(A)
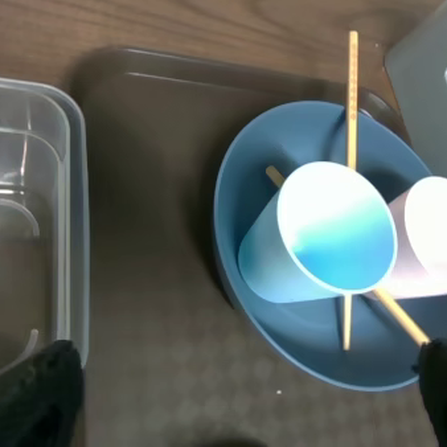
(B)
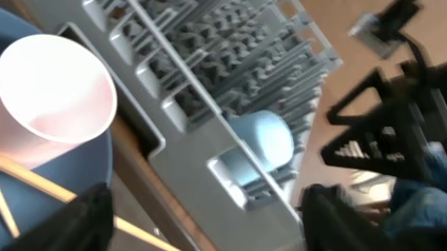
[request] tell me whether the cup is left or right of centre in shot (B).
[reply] left
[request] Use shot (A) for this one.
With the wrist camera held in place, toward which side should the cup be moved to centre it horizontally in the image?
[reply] left
